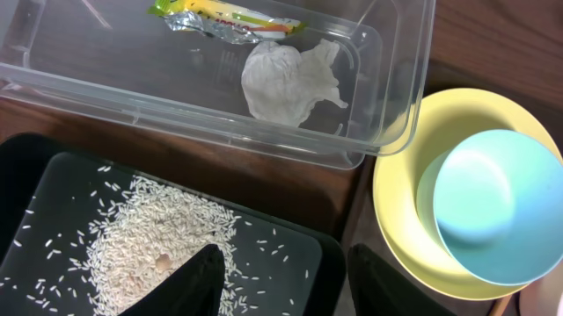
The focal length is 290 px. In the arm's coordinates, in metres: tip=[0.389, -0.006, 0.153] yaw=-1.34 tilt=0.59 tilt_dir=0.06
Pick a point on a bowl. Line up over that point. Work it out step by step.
Bowl: pixel (489, 197)
Spot straight below the gripper: (262, 219)
Offset right in the picture ≈ 0.215 m
Offset up in the picture ≈ 0.020 m
Picture right, in the arm's axes = (cos(yaw), sin(yaw)) = (cos(-1.34), sin(-1.34)) = (0.229, -0.973)
Picture up, in the arm's axes = (-sin(yaw), cos(yaw)) = (0.973, 0.229)
Move = offset right × picture right + offset up × picture up = 0.215 × (0.229, -0.973) + 0.020 × (0.973, 0.229) = (0.069, -0.205) m
Target = tip + move = (0.389, -0.006) + (0.069, -0.205) = (0.458, -0.211) m
Length of the move = √(0.069² + (-0.205)²) = 0.216 m
Lined up already (within 0.02 m)? 0.216 ≥ 0.02, so no
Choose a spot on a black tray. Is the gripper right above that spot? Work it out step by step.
Black tray: pixel (44, 167)
Spot straight below the gripper: (262, 219)
Offset right in the picture ≈ -0.186 m
Offset up in the picture ≈ 0.043 m
Picture right, in the arm's axes = (cos(yaw), sin(yaw)) = (cos(-1.34), sin(-1.34)) = (0.229, -0.973)
Picture up, in the arm's axes = (-sin(yaw), cos(yaw)) = (0.973, 0.229)
Move = offset right × picture right + offset up × picture up = -0.186 × (0.229, -0.973) + 0.043 × (0.973, 0.229) = (-0.001, 0.191) m
Target = tip + move = (0.389, -0.006) + (-0.001, 0.191) = (0.388, 0.185) m
Length of the move = √((-0.001)² + 0.191²) = 0.191 m
Lined up (within 0.02 m)? 0.191 ≥ 0.02, so no
